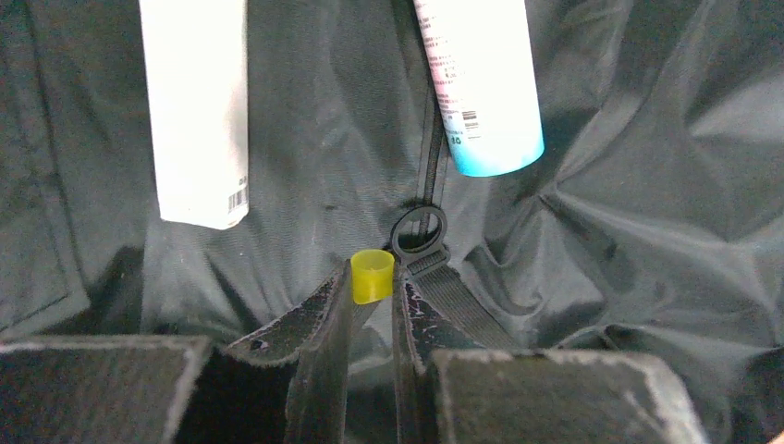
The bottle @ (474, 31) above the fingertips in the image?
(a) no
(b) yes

b

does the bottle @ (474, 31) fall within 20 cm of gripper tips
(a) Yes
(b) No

a

